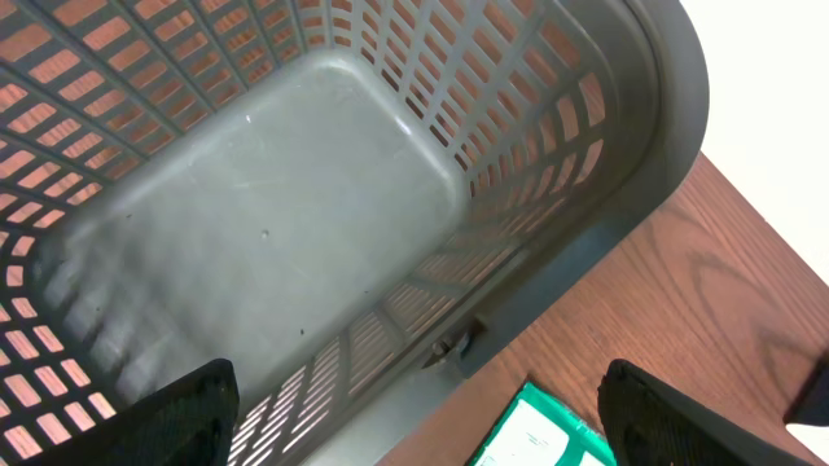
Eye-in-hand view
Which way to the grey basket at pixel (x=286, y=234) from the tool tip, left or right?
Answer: That's left.
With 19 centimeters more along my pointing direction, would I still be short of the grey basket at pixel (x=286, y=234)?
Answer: Yes.
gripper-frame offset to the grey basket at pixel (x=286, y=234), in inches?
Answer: Move 5.0 inches left, 4.2 inches down and 11.5 inches forward.
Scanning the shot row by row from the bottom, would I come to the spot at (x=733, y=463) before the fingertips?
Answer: Yes.
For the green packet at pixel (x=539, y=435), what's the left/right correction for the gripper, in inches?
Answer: It's 4.7 inches right.
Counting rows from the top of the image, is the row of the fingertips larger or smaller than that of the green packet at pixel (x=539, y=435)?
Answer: The row number is smaller for the fingertips.
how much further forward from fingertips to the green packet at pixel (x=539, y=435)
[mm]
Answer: The green packet at pixel (x=539, y=435): 209 millimeters.
